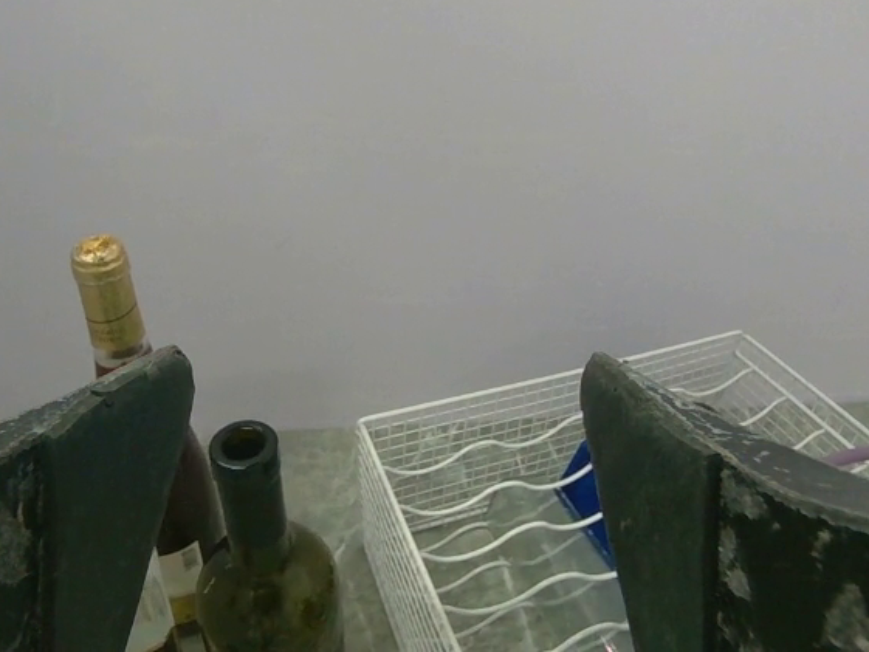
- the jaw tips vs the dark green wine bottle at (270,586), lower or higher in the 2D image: Higher
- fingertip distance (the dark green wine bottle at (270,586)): 23.2 centimeters
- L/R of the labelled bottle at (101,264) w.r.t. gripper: Left
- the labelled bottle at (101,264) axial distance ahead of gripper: 15.3 centimeters
